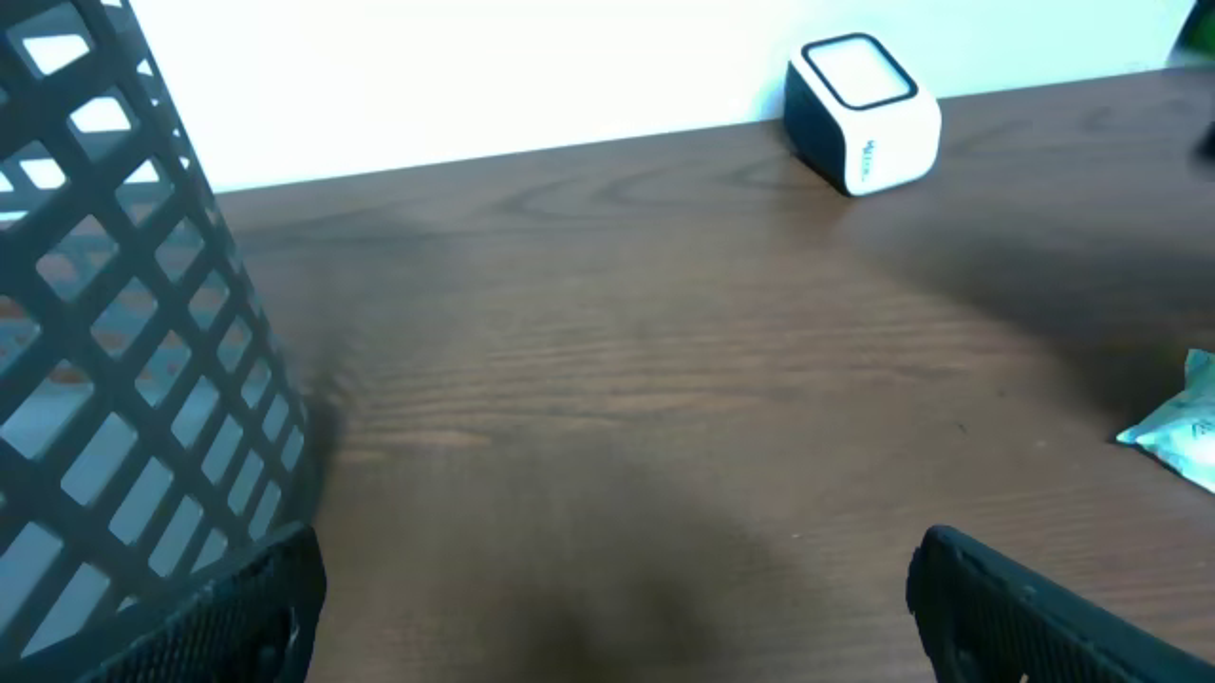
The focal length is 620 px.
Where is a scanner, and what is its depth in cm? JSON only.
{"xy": [864, 114], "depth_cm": 44.8}
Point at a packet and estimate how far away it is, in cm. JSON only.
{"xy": [1185, 427], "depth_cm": 29.6}
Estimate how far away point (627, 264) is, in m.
0.454
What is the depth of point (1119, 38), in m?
0.587
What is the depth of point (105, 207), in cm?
17.8
